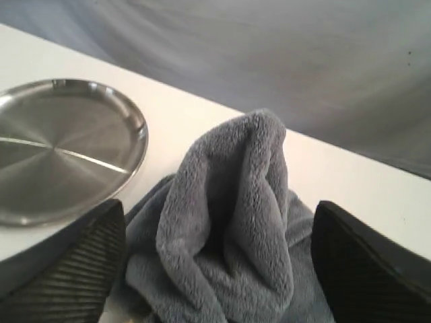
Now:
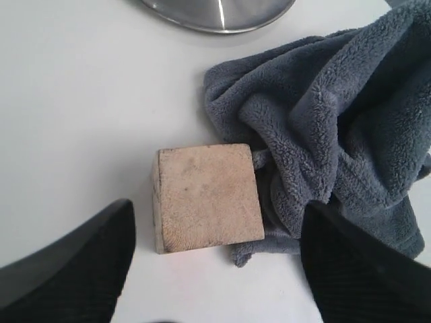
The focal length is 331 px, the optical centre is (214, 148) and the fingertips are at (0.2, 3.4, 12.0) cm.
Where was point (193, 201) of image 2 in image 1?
out of view
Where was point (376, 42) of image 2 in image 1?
[186, 184]
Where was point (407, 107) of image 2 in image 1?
[243, 218]
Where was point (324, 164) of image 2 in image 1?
[201, 306]
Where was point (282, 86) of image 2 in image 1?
[150, 238]
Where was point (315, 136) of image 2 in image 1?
[180, 285]
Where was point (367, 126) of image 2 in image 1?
[232, 240]
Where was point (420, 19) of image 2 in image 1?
[209, 152]
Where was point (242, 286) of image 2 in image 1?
out of view
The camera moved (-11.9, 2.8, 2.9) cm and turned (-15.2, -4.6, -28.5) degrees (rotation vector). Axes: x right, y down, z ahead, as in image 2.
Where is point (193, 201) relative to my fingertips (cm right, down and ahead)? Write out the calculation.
In image 1: out of view, so can't triangulate
Depth ≈ 25.1 cm
Right of the camera = (x - centre x) * depth / focal length = (193 - 214) * 25.1 / 331 = -1.6 cm
Down from the camera = (y - centre y) * depth / focal length = (201 - 148) * 25.1 / 331 = 4.0 cm
From the fingertips = (right, down, depth) - fingertips = (-1.6, 4.0, 25.1) - (0.2, 3.4, 12.0) = (-1.8, 0.6, 13.1) cm
Would the fingertips close on that exact spot? no
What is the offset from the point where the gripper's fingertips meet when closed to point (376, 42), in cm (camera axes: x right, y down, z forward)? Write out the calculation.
In image 1: (186, 184)
Lens distortion: small
Corrected for the turn = (186, 184) rotated by (15.2, 4.6, 28.5) degrees = (219, 88)
Disparity in x = 219 - 376 = -157 px
Pixels from centre = 219 - 214 = 5 px
Depth = (focal length * move right - pixels from centre * move ahead) / disparity = (331 * (-11.9) - 5 * 2.9) / (-157) = (-3938.9 - 14.5) / (-157) = -3953.4 / (-157) = 25.2 cm
Right of the camera ≈ 12.2 cm
Down from the camera ≈ -8.0 cm
From the fingertips = (right, down, depth) - fingertips = (12.2, -8.0, 25.2) - (0.2, 3.4, 12.0) = (12.0, -11.4, 13.2) cm
Would the fingertips close on that exact spot? no
